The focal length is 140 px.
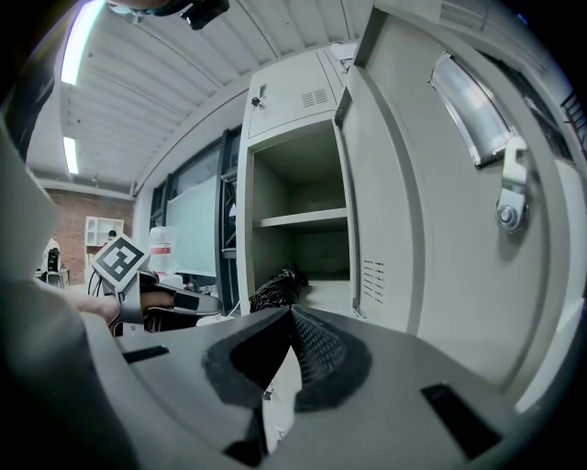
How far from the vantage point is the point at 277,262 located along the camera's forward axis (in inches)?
18.40

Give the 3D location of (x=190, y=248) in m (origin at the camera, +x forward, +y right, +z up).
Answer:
(1.623, -1.403, -0.182)

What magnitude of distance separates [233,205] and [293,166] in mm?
1130

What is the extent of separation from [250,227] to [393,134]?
0.333m

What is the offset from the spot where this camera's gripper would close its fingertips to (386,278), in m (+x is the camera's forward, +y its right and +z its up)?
(0.042, 0.122, -0.001)

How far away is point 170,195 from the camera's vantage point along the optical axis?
6.745 feet

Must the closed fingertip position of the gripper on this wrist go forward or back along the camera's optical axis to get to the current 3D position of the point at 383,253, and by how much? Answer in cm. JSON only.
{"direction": "forward", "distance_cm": 5.2}

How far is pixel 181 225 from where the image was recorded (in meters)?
1.762

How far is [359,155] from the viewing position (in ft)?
0.660

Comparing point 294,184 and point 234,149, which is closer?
point 294,184

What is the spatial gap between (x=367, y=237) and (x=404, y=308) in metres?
0.123

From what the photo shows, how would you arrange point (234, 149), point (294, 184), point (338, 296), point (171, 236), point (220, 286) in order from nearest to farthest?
point (338, 296) < point (294, 184) < point (171, 236) < point (220, 286) < point (234, 149)

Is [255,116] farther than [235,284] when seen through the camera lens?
No

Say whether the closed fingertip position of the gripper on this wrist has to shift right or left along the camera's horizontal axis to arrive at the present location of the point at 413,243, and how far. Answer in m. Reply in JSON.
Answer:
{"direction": "right", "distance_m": 0.114}

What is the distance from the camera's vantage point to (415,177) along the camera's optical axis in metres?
0.102

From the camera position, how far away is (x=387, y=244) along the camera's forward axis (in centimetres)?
14.8

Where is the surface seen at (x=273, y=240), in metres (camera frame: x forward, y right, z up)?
(0.458, -0.067, -0.020)

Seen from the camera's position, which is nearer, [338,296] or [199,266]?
[338,296]

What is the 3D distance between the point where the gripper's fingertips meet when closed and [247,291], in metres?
0.250

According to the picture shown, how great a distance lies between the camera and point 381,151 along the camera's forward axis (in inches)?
5.34

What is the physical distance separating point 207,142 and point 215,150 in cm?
26.5

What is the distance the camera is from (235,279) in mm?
1343

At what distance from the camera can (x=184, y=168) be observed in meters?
1.898

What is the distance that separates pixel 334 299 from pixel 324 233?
391mm

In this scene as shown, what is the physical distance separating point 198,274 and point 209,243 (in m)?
0.470

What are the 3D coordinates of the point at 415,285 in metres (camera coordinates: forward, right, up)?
(0.098, 0.110, -0.045)

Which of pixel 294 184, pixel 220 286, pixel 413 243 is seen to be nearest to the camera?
pixel 413 243
